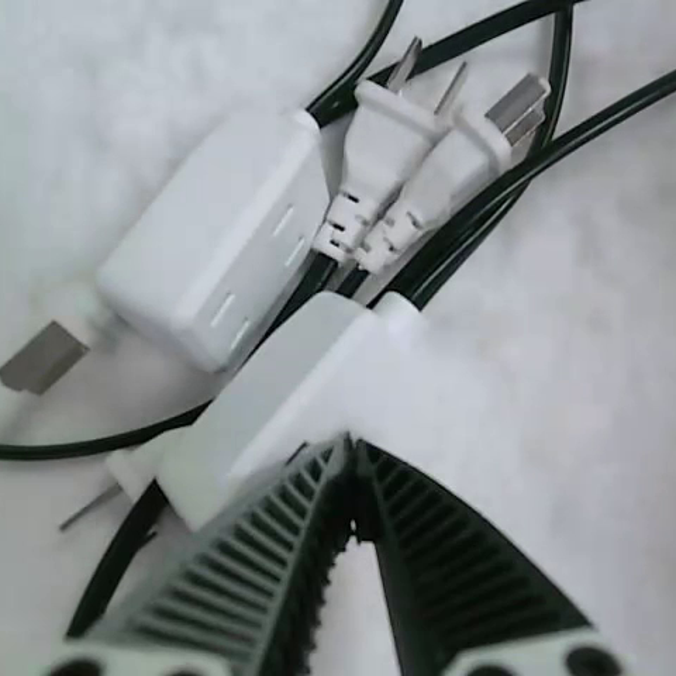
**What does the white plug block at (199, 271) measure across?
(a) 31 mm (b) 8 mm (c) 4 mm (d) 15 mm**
(a) 31 mm

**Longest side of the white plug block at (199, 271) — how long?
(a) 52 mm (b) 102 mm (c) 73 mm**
(a) 52 mm

